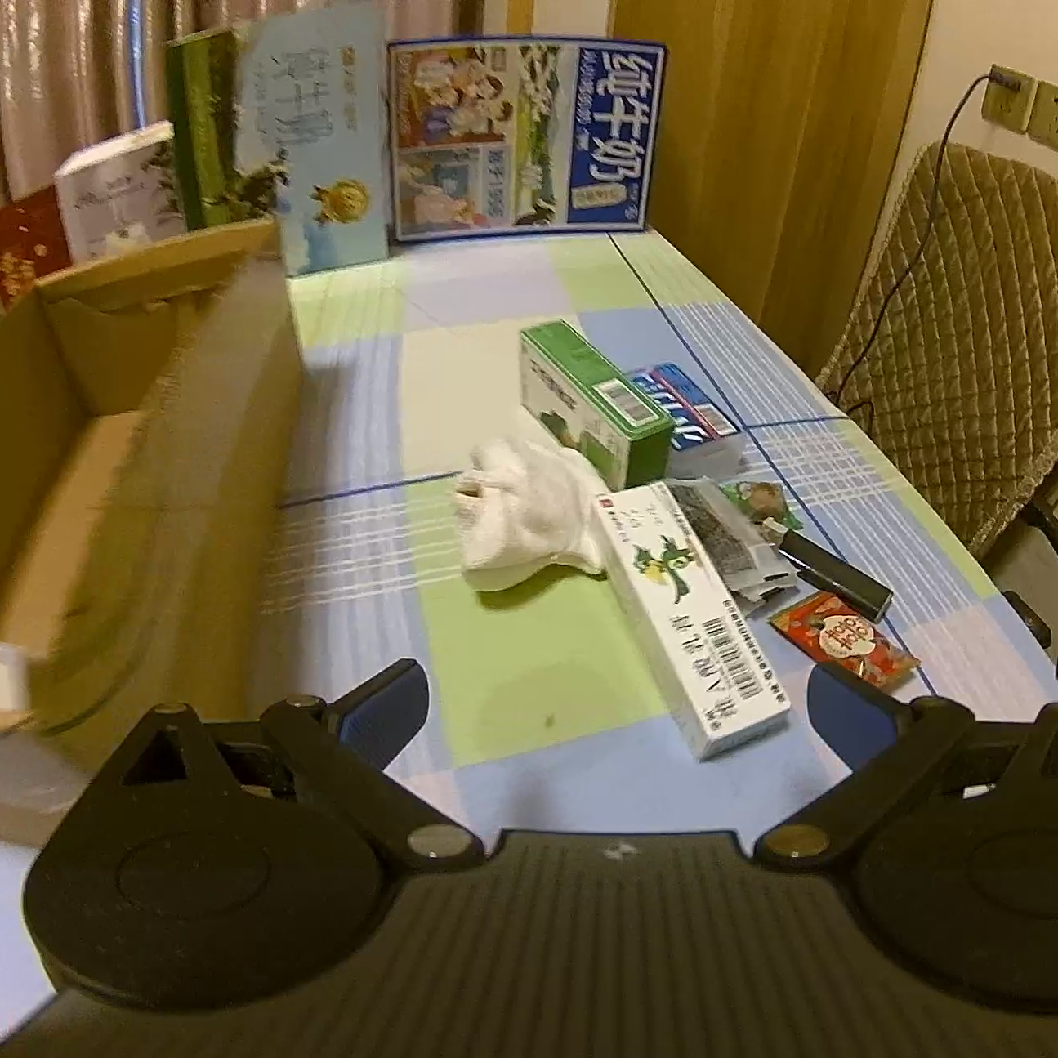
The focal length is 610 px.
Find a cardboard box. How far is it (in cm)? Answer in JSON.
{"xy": [142, 381], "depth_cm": 33.9}
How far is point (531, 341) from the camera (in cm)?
34.8
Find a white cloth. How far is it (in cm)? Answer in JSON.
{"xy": [528, 492], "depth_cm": 27.3}
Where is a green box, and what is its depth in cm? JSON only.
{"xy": [587, 404], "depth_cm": 32.0}
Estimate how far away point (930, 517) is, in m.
0.360
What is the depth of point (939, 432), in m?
0.772
